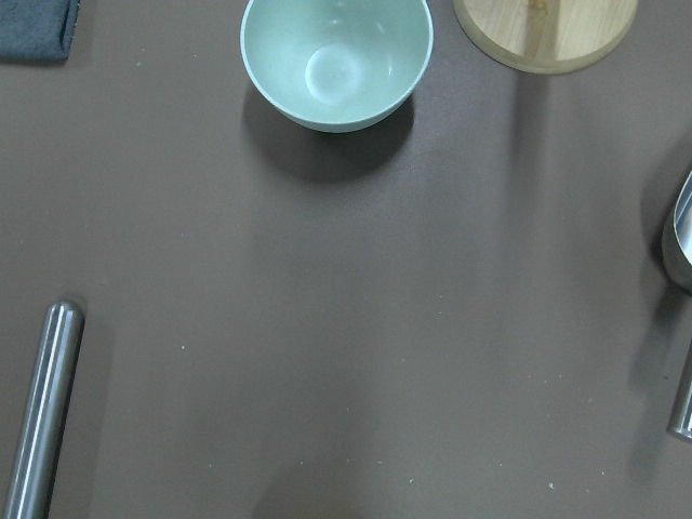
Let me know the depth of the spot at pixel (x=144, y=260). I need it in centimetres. 38.3 cm or so.
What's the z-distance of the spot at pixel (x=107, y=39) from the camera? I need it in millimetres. Maybe 416 mm.
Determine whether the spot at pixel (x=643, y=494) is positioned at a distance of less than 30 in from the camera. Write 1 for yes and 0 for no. 1
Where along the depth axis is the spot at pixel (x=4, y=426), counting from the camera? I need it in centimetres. It's about 36.4 cm away.
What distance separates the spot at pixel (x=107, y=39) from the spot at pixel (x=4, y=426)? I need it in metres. That's roughly 0.314 m.
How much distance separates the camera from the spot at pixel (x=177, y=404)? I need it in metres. About 0.364 m from the camera.
